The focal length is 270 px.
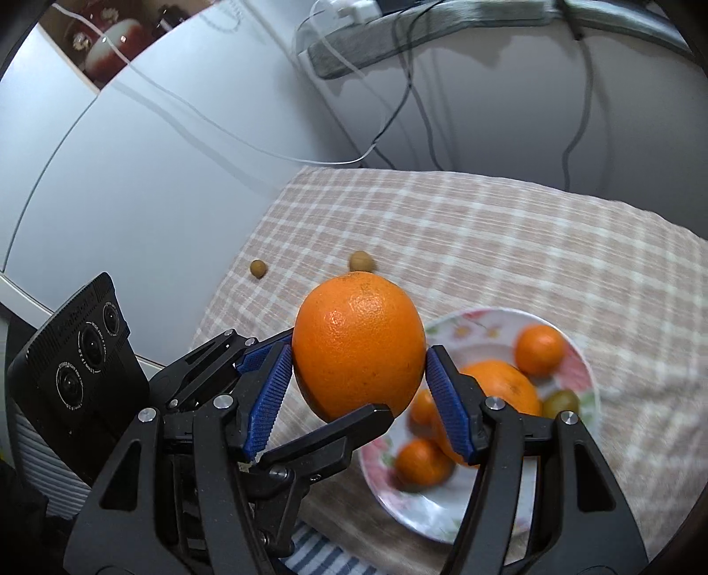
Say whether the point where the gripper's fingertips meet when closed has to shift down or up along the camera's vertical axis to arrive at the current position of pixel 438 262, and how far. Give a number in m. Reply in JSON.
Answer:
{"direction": "up", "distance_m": 0.054}

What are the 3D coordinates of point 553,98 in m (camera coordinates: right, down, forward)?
(0.274, -0.252, 0.238)

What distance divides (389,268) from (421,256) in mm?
36

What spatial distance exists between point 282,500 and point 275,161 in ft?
1.710

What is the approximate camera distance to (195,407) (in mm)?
124

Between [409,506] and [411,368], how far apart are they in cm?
13.4

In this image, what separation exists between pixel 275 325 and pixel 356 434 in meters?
0.259

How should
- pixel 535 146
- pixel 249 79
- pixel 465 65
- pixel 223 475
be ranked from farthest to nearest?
pixel 249 79 > pixel 535 146 > pixel 465 65 > pixel 223 475

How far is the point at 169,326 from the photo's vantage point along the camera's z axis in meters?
0.395

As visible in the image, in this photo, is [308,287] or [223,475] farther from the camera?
[308,287]

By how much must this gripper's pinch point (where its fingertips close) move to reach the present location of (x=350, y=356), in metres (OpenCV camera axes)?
(-0.003, -0.008, -0.030)

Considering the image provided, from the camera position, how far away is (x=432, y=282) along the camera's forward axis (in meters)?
0.260

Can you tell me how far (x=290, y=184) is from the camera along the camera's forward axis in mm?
481

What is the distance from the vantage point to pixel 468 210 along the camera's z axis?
10.89 inches

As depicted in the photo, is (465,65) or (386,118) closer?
(465,65)

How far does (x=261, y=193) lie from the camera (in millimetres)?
471

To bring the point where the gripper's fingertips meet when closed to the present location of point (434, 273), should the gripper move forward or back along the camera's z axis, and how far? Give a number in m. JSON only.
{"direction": "forward", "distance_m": 0.133}

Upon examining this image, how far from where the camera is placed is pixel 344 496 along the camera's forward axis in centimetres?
19.0

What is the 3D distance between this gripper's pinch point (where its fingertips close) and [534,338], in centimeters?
11.2

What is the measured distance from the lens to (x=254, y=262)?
15.44 inches

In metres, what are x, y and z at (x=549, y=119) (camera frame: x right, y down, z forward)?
(0.284, -0.236, 0.271)

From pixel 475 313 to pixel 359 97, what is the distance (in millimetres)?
463

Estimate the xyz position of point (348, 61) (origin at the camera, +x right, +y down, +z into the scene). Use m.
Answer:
(-0.014, -0.377, 0.359)

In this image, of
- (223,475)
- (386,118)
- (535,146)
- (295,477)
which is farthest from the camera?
(386,118)

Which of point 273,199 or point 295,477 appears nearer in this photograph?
point 295,477

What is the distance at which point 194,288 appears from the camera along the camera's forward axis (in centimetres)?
41.8

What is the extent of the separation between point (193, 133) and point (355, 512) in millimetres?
542
